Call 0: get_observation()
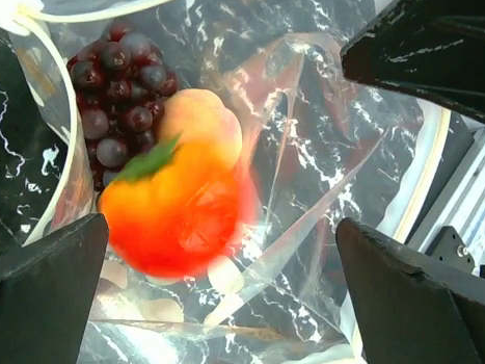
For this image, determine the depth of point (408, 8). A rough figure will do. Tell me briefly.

The distance between the lens and point (408, 8) is 105 millimetres.

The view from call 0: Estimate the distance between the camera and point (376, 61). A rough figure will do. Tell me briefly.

The camera is separated from point (376, 61) by 123 millimetres.

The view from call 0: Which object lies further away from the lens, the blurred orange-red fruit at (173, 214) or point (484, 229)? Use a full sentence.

Seen from the camera, of the blurred orange-red fruit at (173, 214) and point (484, 229) the further one is point (484, 229).

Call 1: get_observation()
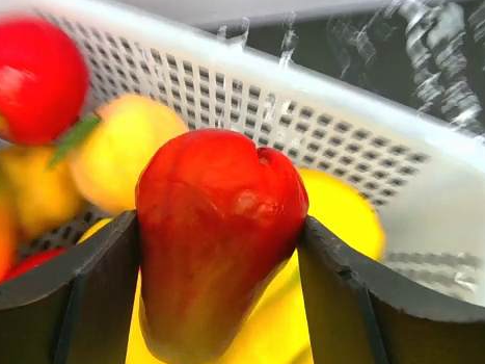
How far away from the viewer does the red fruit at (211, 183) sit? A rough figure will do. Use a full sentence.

In this image, the depth of the red fruit at (211, 183) is roughly 112 millimetres.

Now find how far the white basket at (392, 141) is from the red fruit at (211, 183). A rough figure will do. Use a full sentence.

The segment joining the red fruit at (211, 183) and the white basket at (392, 141) has a length of 139 millimetres.

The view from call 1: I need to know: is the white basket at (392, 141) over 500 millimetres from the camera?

no

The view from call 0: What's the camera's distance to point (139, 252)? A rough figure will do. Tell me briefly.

Looking through the camera, point (139, 252) is about 208 millimetres away.

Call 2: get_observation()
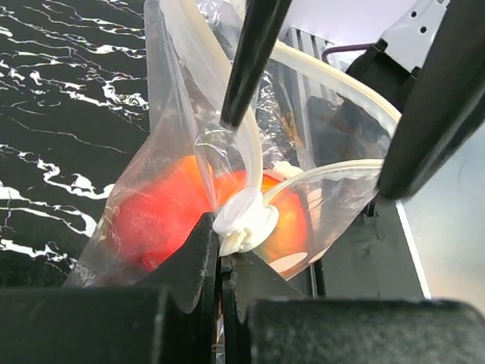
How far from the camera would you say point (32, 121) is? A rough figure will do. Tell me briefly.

Point (32, 121) has a depth from the camera of 385 millimetres.

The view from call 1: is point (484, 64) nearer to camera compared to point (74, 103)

no

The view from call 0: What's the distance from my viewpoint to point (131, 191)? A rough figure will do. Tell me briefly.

Measured from the camera, point (131, 191) is 208 millimetres away.

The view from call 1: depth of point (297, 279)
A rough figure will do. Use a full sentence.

The estimated depth of point (297, 279) from the camera is 199 millimetres.

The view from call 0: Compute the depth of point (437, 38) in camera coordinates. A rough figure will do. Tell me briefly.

In camera coordinates, point (437, 38) has a depth of 106 millimetres.

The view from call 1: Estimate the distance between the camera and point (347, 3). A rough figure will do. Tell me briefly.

The range from the camera to point (347, 3) is 337 millimetres.

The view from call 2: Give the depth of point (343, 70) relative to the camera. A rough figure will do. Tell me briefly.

Along the camera's viewing axis, point (343, 70) is 691 millimetres out.

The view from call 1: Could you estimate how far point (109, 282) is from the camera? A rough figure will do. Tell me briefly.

The camera is separated from point (109, 282) by 106 millimetres.

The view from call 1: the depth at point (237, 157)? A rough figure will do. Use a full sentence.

The estimated depth of point (237, 157) from the camera is 117 millimetres.

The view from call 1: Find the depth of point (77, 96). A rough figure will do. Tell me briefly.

The depth of point (77, 96) is 250 millimetres.

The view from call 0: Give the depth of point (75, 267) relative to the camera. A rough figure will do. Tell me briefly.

The z-distance from the camera to point (75, 267) is 120 millimetres.

